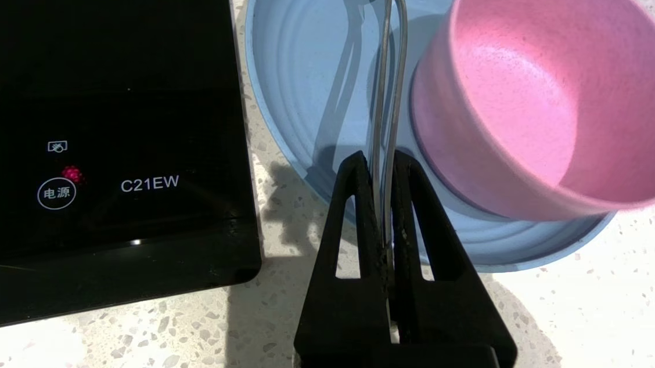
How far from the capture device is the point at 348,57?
0.191m

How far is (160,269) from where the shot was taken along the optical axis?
0.478 feet

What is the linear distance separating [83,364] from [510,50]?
23.9 centimetres

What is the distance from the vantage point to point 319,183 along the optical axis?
0.152 metres

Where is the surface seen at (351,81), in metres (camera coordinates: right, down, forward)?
(0.012, -0.051, 0.187)

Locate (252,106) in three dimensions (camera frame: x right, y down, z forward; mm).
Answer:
(-35, -36, 178)

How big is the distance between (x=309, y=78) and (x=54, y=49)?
110mm

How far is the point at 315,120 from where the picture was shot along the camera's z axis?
7.00 inches

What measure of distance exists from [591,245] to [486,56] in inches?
4.32

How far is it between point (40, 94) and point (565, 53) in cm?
24.6

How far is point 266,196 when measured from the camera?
0.166m

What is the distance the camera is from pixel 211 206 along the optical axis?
15.6cm

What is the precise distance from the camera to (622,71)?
0.569 feet

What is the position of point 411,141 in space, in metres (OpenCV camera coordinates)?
(0.040, -0.021, 0.181)

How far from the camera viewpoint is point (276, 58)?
0.177 meters

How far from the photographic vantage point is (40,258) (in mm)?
140

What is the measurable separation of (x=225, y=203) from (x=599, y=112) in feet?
0.608

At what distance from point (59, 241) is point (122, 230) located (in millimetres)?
21
